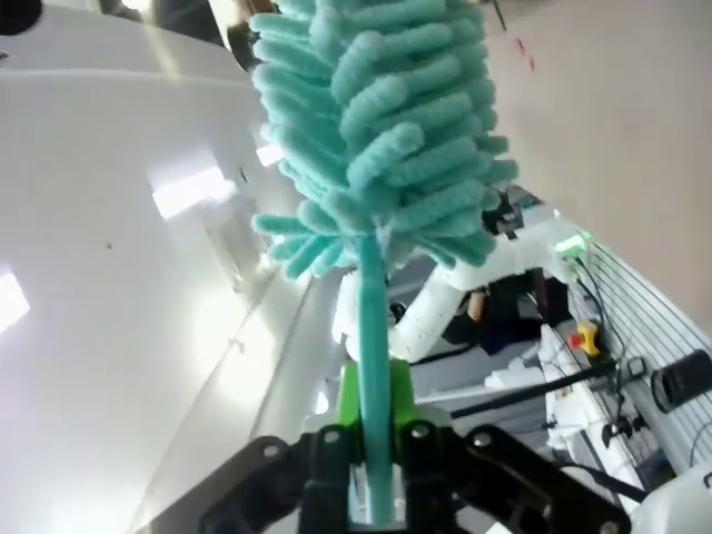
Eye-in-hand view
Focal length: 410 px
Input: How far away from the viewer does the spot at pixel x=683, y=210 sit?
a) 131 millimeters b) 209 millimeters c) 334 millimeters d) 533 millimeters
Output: c
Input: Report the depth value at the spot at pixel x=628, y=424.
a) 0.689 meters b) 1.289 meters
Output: a
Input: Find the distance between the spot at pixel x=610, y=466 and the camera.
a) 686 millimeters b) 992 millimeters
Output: a
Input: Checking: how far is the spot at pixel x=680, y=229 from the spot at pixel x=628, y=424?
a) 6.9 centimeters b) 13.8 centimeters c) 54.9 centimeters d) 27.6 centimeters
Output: c
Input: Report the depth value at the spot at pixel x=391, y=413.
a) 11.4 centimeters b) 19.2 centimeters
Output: a
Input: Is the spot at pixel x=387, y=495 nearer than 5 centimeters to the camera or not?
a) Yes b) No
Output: b
